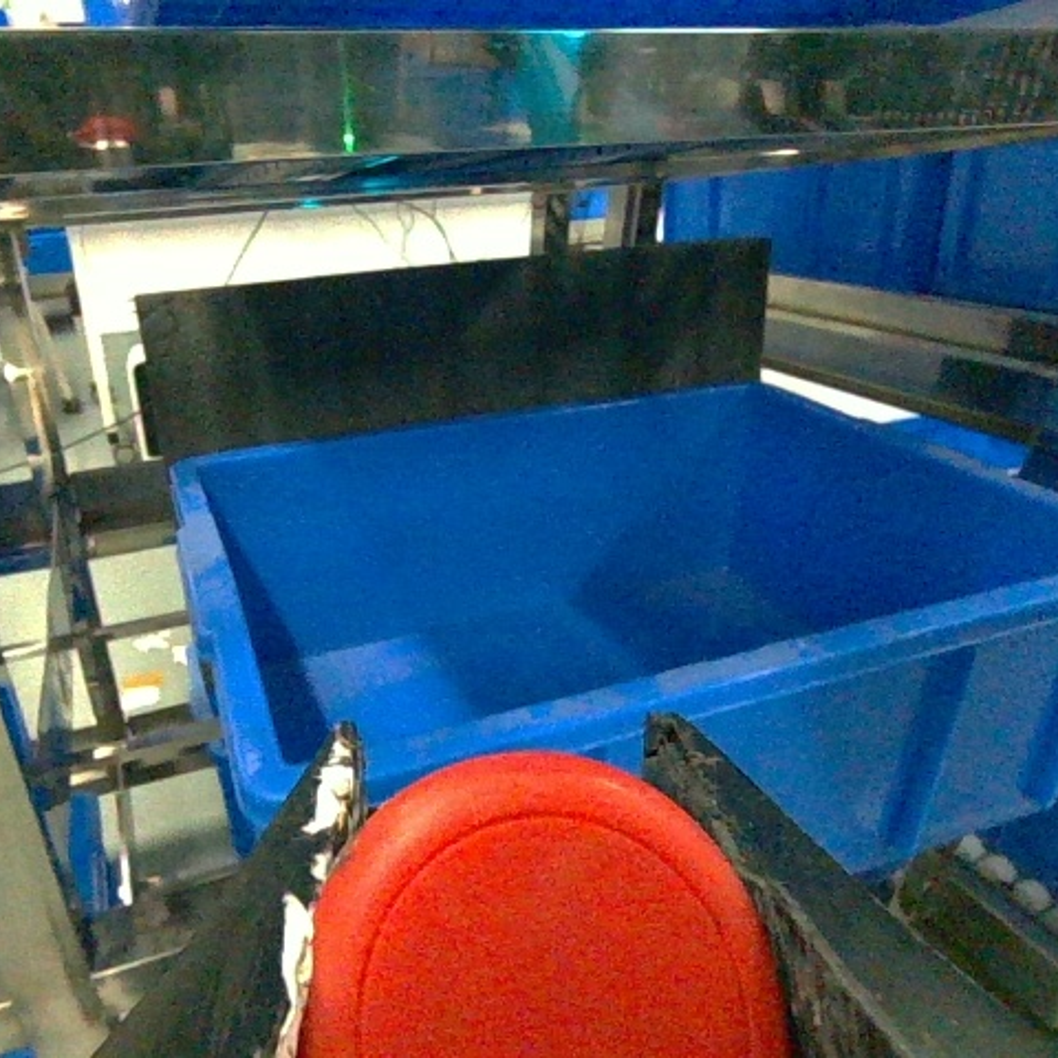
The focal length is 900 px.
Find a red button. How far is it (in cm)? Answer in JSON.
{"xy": [543, 926], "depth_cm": 6.8}
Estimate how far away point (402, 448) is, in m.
0.62
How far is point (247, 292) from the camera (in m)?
0.58
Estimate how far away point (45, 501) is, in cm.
97.4
